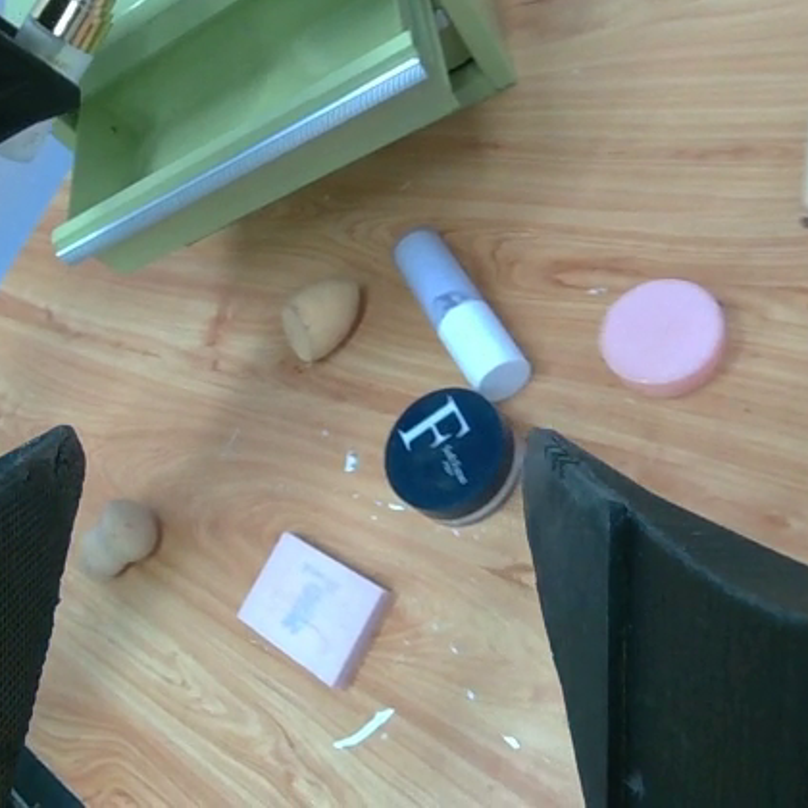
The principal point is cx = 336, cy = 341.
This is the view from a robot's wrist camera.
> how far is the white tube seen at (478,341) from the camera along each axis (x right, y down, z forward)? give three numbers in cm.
(7.0, 0.0, 41.2)
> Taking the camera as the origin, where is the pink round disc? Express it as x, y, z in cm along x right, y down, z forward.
(15.0, -1.1, 37.7)
